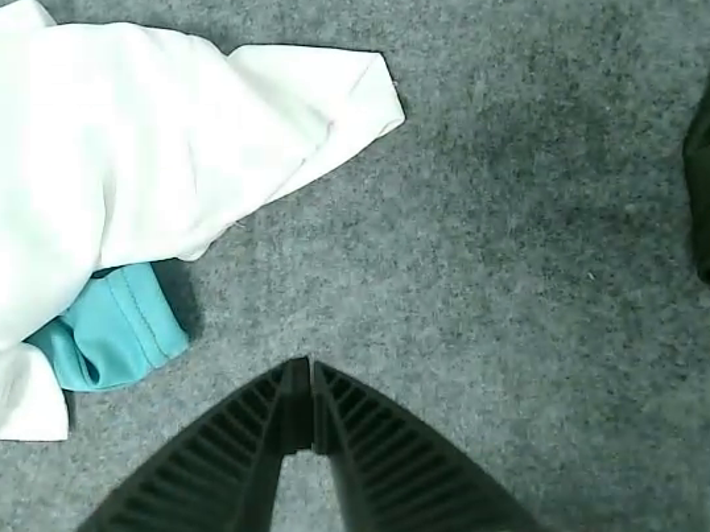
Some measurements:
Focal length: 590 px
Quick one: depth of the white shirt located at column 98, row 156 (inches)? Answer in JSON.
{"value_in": 8.7}
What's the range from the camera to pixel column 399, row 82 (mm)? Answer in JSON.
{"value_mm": 246}
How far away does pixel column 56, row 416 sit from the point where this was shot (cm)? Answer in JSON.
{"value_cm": 25.5}
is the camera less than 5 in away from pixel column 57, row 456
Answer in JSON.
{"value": false}
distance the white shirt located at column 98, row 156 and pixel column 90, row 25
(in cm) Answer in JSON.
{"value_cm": 5.2}
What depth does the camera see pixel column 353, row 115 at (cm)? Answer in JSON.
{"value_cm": 24.1}
